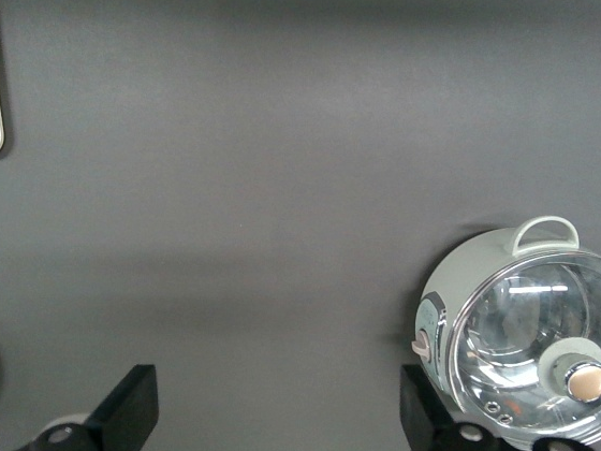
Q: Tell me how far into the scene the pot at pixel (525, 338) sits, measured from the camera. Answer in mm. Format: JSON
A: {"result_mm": 551}
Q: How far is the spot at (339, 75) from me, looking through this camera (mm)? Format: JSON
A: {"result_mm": 531}
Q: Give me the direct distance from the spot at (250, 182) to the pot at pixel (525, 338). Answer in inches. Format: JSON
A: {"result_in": 16.6}
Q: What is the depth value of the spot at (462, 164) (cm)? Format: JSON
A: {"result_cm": 55.0}
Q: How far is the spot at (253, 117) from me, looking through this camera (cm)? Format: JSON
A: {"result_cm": 54.1}
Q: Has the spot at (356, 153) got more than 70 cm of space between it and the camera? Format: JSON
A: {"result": false}
